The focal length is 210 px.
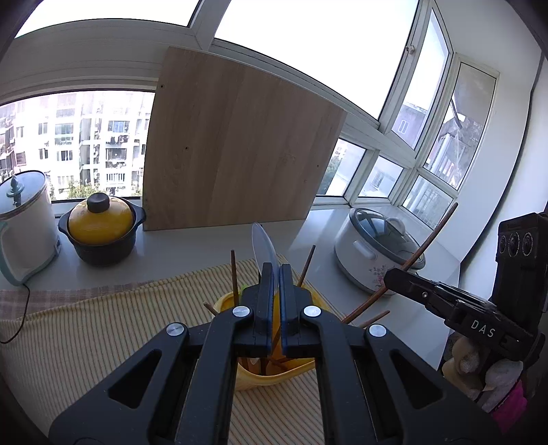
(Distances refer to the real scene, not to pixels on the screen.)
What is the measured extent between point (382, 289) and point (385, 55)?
1.02m

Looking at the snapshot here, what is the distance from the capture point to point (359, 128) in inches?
28.56

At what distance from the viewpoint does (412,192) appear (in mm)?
1471

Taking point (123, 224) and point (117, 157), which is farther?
point (117, 157)

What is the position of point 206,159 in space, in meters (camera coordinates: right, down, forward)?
(-0.152, -0.127, 0.443)

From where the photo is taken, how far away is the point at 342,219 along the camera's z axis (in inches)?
35.73

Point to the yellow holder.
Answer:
(274, 375)

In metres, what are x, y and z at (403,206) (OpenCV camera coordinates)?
(1.092, -0.079, 1.545)

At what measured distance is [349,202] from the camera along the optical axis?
1.08m

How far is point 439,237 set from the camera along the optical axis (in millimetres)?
1244

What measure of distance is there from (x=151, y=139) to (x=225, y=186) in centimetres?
22.2

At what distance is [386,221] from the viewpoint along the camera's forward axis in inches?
21.67

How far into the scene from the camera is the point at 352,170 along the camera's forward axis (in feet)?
3.29

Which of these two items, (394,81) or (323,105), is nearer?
(323,105)

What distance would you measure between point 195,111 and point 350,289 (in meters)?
0.57

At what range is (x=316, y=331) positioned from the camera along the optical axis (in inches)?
2.76

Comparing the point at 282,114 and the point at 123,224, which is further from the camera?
the point at 282,114

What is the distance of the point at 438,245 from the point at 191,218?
1.57 meters
